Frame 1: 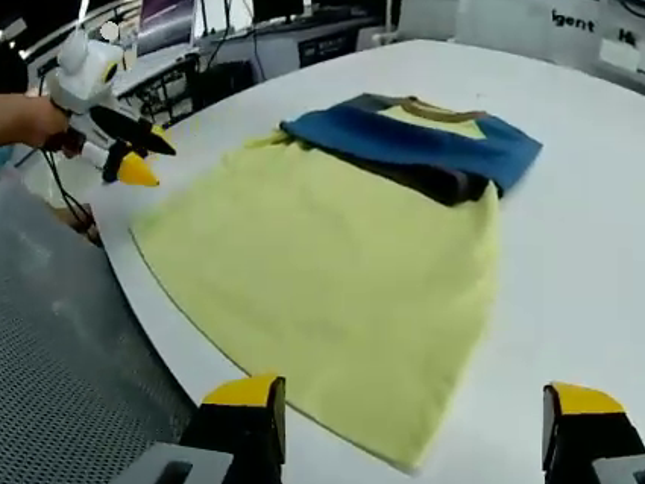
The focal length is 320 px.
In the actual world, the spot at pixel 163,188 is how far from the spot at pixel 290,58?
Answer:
roughly 2.076 m
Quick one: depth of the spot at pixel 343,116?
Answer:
roughly 0.408 m
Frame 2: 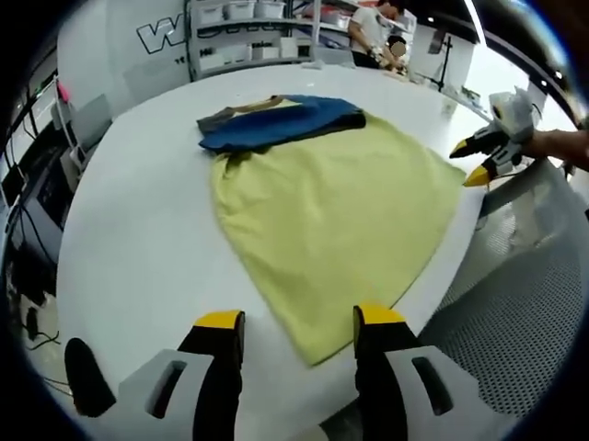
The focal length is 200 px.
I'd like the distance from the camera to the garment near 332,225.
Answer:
roughly 0.175 m
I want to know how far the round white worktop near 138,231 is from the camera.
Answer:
roughly 0.165 m
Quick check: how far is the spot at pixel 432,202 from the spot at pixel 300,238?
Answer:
roughly 0.174 m
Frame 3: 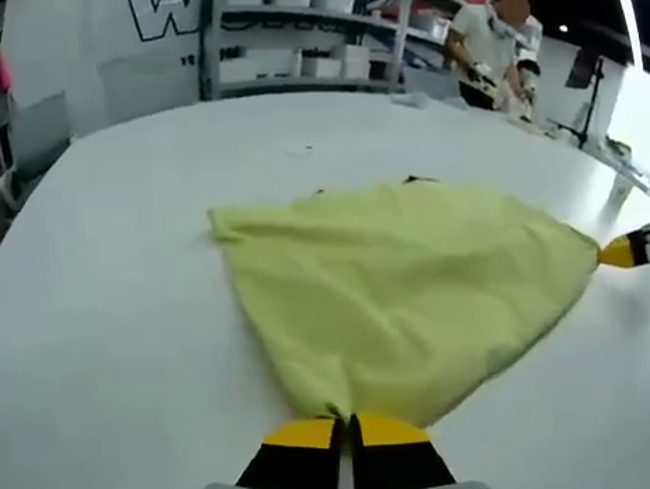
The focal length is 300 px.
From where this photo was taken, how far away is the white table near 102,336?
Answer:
roughly 0.149 m
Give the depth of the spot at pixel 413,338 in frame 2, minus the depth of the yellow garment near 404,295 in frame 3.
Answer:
-0.110 m
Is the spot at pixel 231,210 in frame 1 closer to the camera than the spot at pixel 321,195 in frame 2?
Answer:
nope
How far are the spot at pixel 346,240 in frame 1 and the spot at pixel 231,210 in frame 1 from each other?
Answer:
roughly 0.131 m
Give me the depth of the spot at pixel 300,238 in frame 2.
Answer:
roughly 0.165 m
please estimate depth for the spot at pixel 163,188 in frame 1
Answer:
roughly 0.389 m
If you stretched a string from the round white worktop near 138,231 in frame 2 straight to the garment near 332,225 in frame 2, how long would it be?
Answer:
roughly 0.210 m
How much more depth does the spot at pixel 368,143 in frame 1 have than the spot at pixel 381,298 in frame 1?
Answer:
roughly 0.150 m
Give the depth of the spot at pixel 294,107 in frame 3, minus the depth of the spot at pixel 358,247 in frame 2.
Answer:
0.546 m
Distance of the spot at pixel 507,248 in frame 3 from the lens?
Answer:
roughly 0.207 m
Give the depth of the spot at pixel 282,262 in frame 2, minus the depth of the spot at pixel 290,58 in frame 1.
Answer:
-1.903 m
